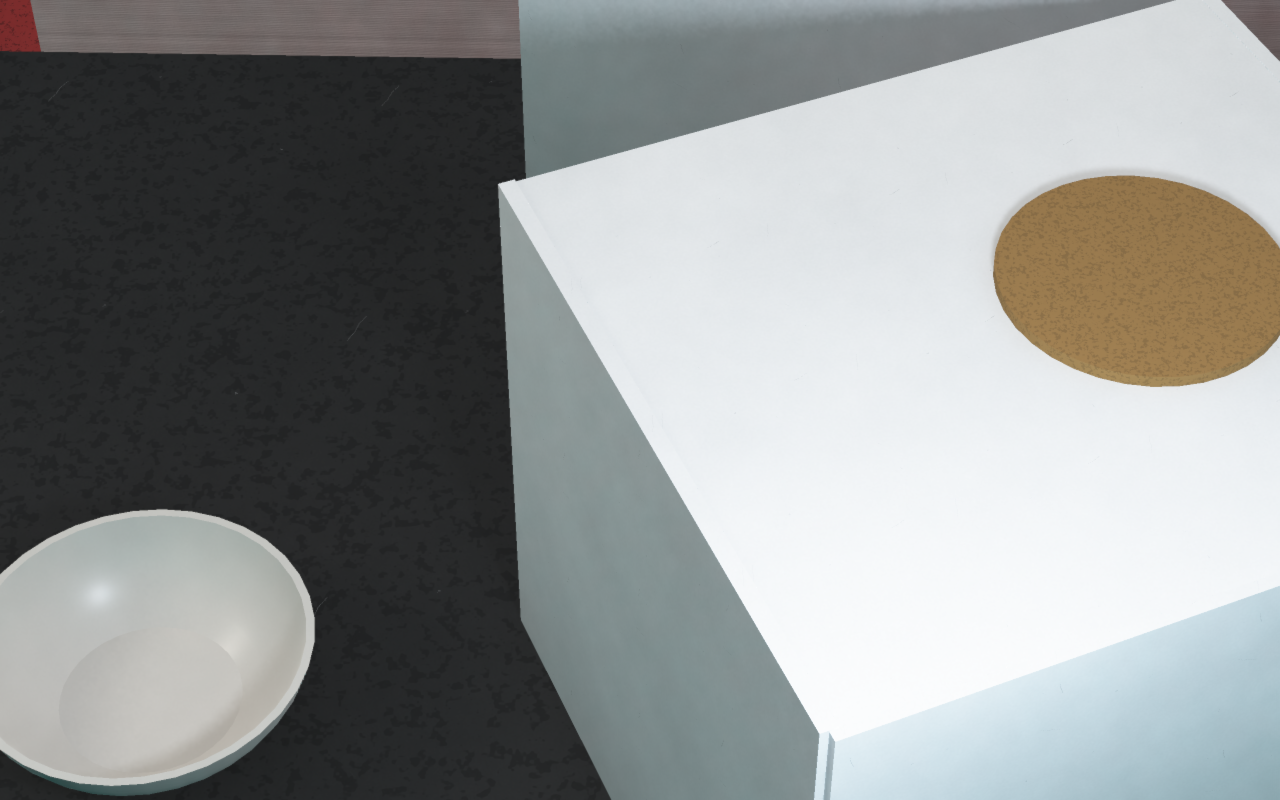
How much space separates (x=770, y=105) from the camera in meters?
0.974

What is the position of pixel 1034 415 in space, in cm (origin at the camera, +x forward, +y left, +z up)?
(73.3, -11.3, -0.4)

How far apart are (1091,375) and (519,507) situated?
0.790ft

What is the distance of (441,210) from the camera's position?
1117mm

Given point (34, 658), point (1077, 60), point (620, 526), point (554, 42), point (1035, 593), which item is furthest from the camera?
point (554, 42)

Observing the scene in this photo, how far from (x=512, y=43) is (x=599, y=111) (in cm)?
55.5

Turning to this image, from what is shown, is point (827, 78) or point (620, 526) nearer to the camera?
point (620, 526)

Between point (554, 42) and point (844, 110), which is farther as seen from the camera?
point (554, 42)

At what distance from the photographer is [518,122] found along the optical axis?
3.802 ft

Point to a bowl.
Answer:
(148, 650)

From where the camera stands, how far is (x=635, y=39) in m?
0.974

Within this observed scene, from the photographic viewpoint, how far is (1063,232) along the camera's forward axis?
2.564 feet

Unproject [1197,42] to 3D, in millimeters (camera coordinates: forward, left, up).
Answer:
(853, -186, 119)

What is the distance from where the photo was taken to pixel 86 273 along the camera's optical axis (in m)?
1.089

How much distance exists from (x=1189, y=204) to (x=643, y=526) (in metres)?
0.198

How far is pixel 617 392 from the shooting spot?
741 mm

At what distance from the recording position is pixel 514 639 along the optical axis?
950 millimetres

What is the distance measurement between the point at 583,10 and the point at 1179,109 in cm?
25.0
